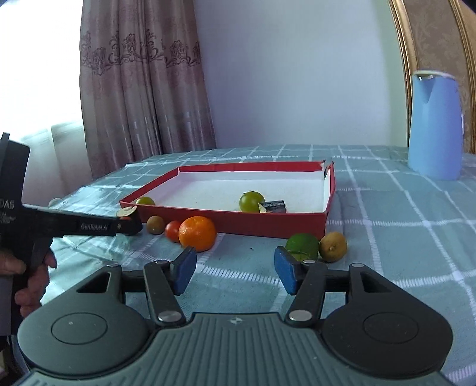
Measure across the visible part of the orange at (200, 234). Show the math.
Real size ≈ 4.2 cm
Endpoints: (179, 227), (215, 239)
Apparent size = √((215 - 179)² + (239 - 227)²) = 38 px
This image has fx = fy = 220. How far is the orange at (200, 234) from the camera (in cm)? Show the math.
Distance = focal length × real size / apparent size = 220 × 4.2 / 38 = 24.3 cm
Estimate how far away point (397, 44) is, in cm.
64.6
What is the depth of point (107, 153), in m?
0.991
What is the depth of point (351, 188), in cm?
34.0
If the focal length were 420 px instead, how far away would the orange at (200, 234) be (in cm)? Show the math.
Distance = focal length × real size / apparent size = 420 × 4.2 / 38 = 46.4 cm
